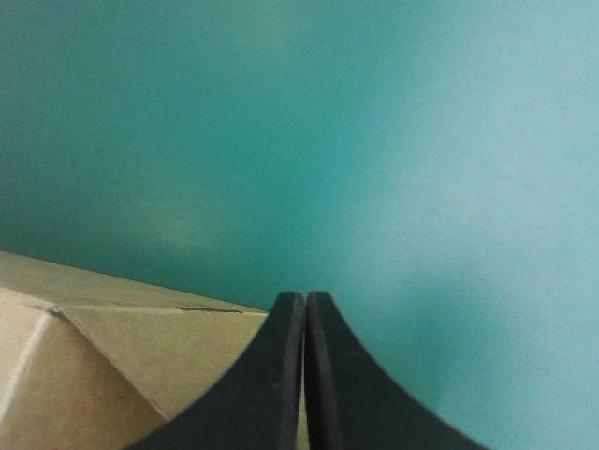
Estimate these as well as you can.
Question: What translation of the gripper, in its own frame, lands the fingertips on the box at (112, 347)?
1) right: 5.4 centimeters, down: 1.2 centimeters and forward: 0.6 centimeters
2) left: 5.4 centimeters, down: 1.2 centimeters and forward: 0.6 centimeters
Answer: 2

Question: What translation of the gripper, in its own frame, lands the fingertips on the teal-green cover at (375, 141)?
1) right: 4.7 centimeters, up: 0.7 centimeters and forward: 18.4 centimeters
2) left: 4.7 centimeters, up: 0.7 centimeters and forward: 18.4 centimeters
Answer: 1

